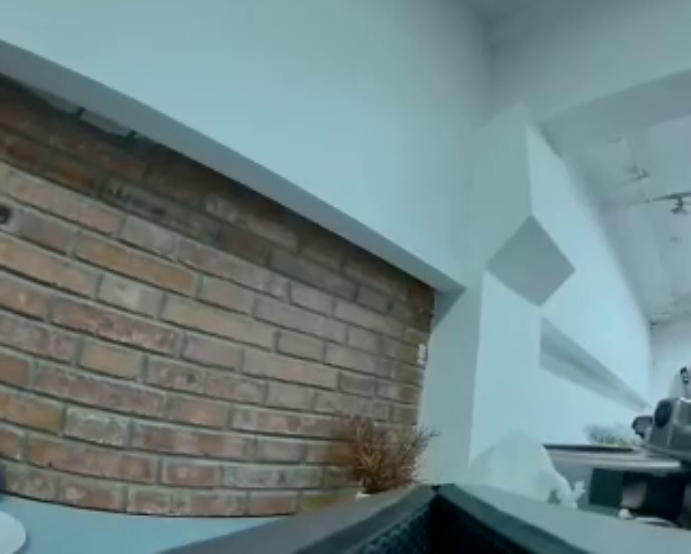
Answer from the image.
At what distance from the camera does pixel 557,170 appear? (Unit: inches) approx. 43.0 in
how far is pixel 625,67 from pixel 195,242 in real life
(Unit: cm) approx. 148.2 cm
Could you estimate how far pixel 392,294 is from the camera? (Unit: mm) approx. 941 mm
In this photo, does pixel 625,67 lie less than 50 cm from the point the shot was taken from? no
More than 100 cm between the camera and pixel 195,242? no
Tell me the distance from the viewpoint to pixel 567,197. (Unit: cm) approx. 110.0 cm
